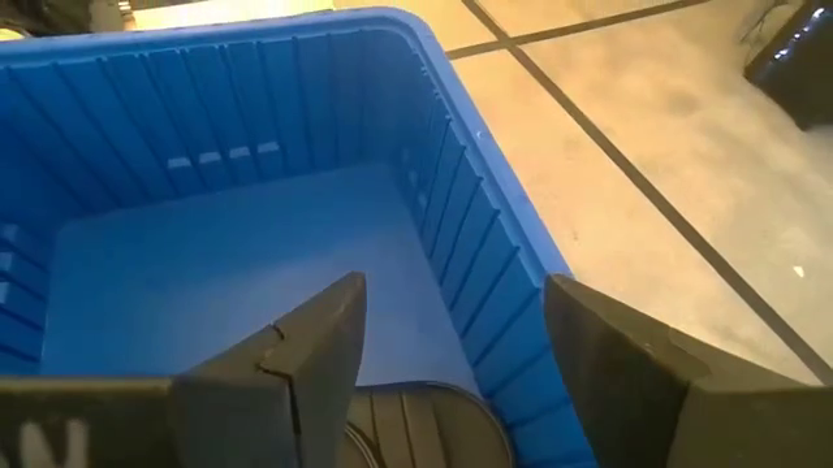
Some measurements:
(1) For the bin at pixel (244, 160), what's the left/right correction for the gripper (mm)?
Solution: I'd say 206 mm to the left.
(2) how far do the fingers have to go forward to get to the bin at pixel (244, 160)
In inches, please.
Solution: 15.0 in or so.
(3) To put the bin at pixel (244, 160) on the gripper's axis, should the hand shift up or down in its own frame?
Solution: Go down.
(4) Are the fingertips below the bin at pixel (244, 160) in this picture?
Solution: Yes.
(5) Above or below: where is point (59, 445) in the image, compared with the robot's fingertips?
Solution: Point (59, 445) appears below the robot's fingertips in the image.
